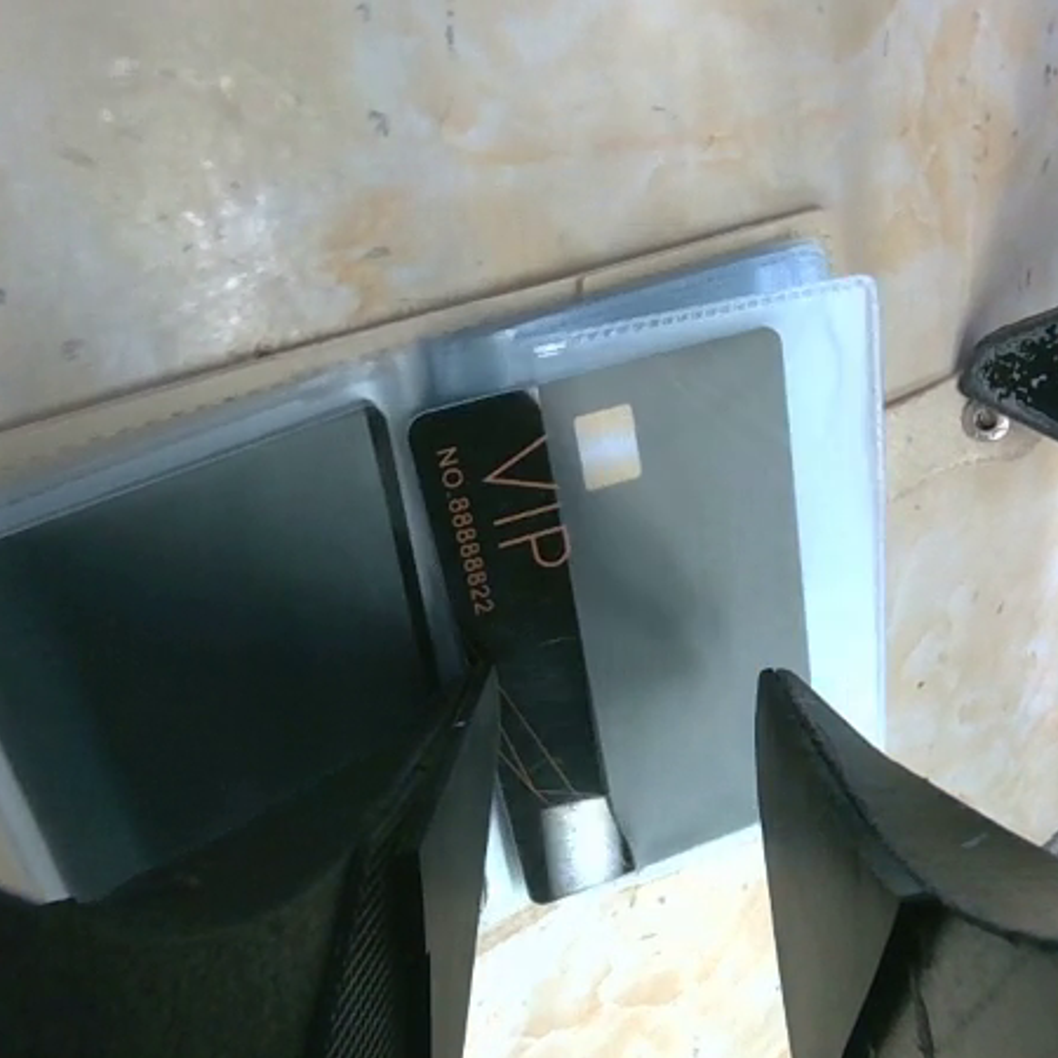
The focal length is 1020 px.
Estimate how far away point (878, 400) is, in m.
0.198
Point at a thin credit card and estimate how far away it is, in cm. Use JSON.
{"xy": [476, 440], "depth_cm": 13.5}
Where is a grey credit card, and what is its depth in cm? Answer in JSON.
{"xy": [668, 429], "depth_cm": 15.5}
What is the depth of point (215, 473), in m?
0.117
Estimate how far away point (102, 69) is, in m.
0.103
